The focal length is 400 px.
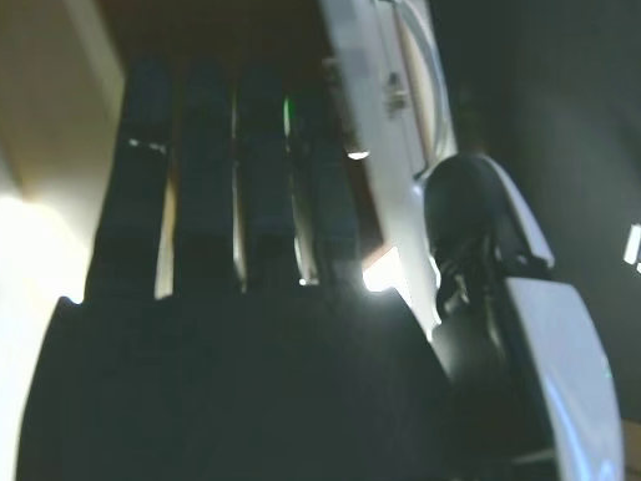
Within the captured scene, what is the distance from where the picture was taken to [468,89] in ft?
2.726

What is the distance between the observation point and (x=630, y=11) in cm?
60.3

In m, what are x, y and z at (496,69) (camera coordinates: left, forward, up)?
(-0.356, 0.774, 0.347)

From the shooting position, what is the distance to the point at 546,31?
696 millimetres

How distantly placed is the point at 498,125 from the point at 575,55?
190mm

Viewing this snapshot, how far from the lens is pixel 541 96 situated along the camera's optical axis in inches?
29.57

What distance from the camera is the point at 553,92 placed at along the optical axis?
2.430 ft

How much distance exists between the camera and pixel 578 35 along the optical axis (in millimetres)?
672

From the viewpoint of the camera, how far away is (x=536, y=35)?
0.707m

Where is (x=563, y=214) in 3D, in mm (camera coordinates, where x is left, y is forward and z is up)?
(-532, 834, 56)

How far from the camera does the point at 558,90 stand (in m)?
0.734

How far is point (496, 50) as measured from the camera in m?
0.755

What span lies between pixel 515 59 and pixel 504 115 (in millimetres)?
113

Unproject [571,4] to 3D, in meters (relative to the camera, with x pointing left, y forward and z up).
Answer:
(-0.442, 0.651, 0.417)
